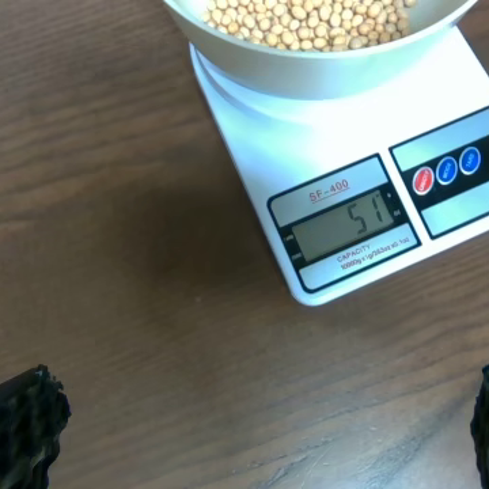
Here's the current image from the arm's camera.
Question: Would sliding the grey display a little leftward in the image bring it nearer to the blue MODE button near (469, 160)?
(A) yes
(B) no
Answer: B

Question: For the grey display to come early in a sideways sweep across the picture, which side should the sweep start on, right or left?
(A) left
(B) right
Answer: B

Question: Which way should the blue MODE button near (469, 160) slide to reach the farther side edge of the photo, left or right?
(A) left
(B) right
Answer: A

